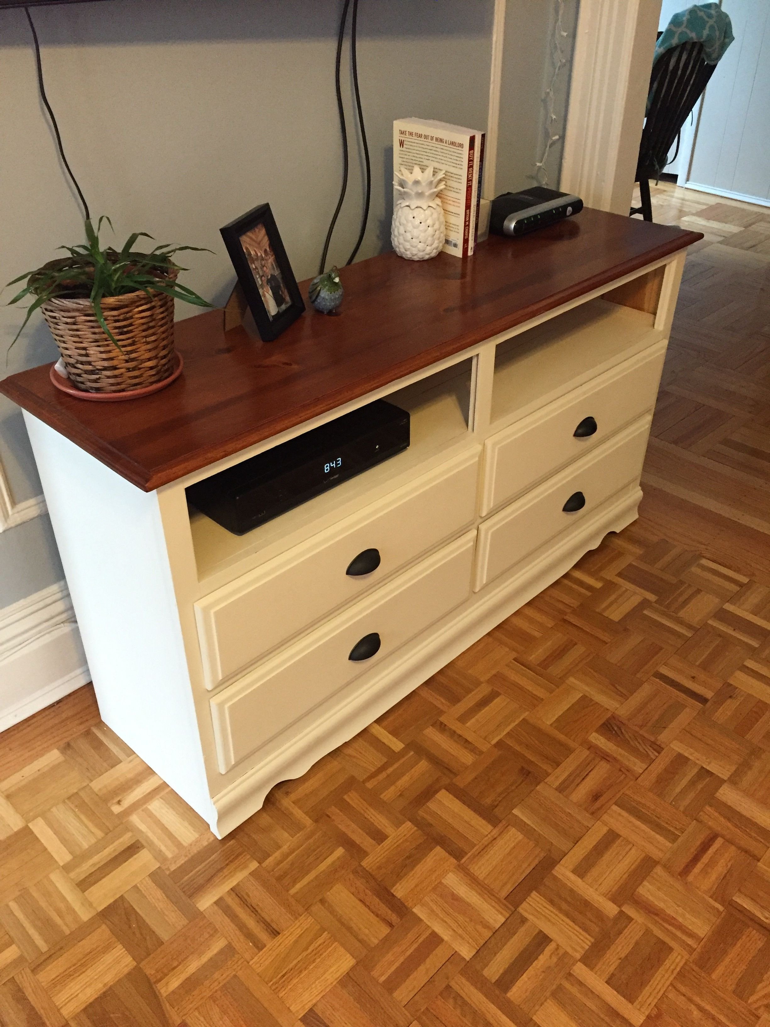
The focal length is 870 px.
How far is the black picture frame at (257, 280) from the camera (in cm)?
134.0
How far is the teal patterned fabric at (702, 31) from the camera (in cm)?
314.5
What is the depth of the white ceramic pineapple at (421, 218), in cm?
162.6
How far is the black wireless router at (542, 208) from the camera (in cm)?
181.8
